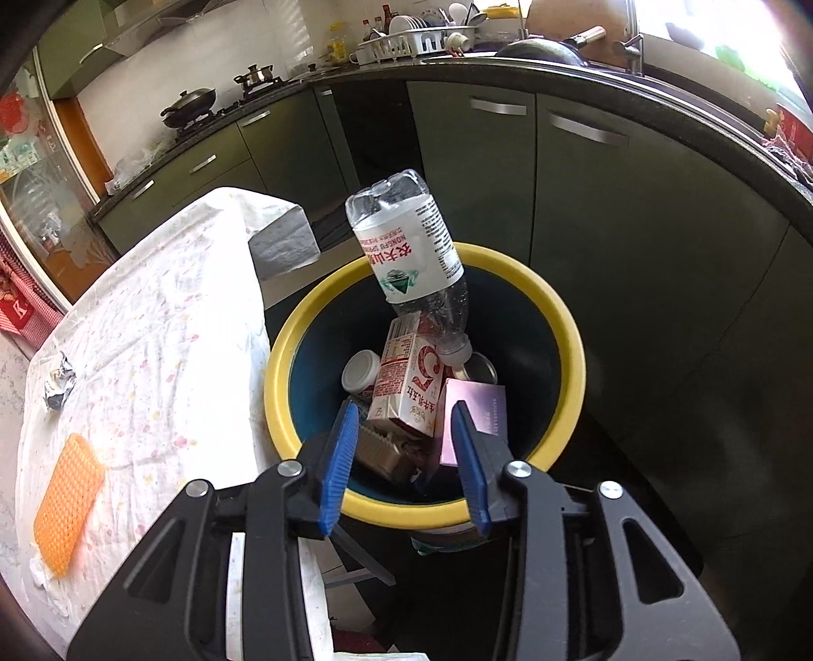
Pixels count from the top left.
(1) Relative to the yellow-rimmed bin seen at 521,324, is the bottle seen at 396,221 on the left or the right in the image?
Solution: Left.
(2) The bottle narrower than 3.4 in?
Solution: Yes.
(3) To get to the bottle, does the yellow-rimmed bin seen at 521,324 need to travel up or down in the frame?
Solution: Up.
